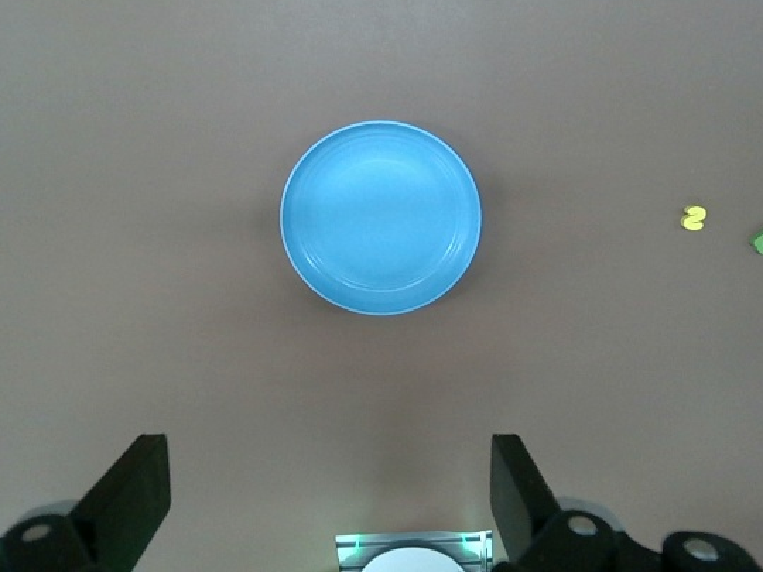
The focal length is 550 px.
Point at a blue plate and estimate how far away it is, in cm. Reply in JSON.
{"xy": [382, 205], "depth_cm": 55.2}
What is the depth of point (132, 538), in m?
0.13
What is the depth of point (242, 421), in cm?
63.4
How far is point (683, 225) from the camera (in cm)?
55.5
